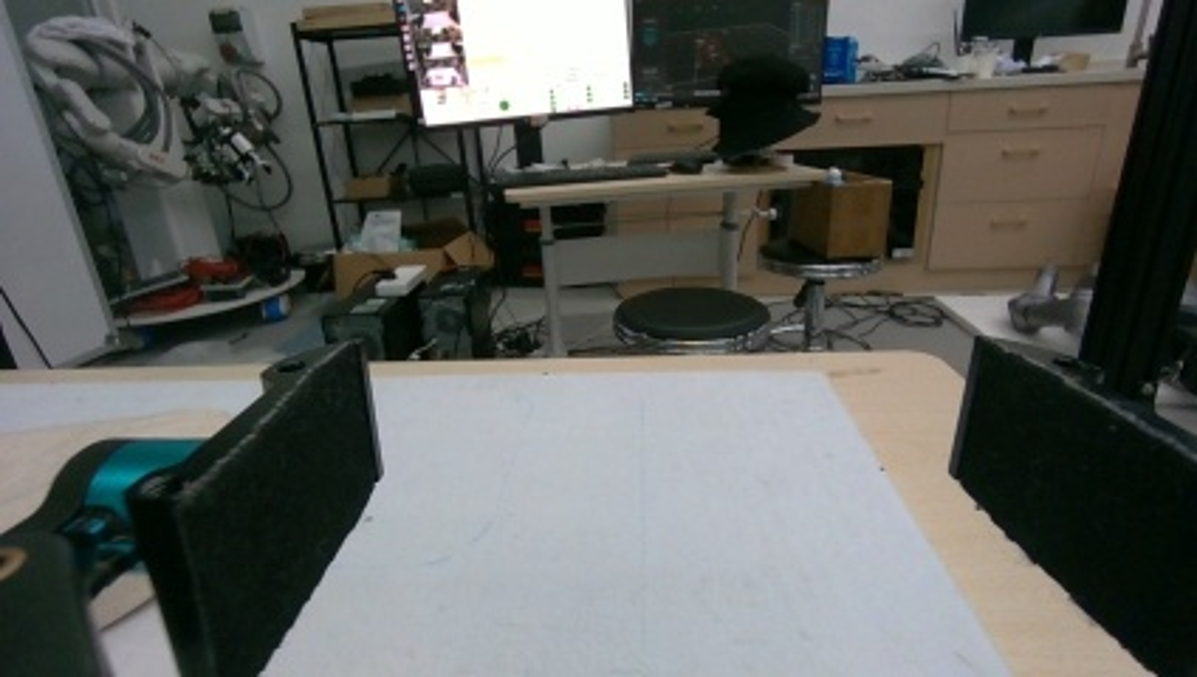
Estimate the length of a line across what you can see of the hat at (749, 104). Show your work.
True size ≈ 24.5 cm
Opposite edges: (707, 114), (806, 92)
Size in pixels = √((806 - 707)² + (114 - 92)²) = 101 px
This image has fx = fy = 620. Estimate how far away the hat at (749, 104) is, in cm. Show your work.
Depth = focal length · true size / size in pixels = 620 · 24.5 / 101 = 150.4 cm
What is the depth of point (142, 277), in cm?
248.3
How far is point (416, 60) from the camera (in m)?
1.639
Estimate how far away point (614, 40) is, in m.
1.671
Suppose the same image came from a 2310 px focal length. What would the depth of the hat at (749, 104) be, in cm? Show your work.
Depth = focal length · true size / size in pixels = 2310 · 24.5 / 101 = 560.3 cm
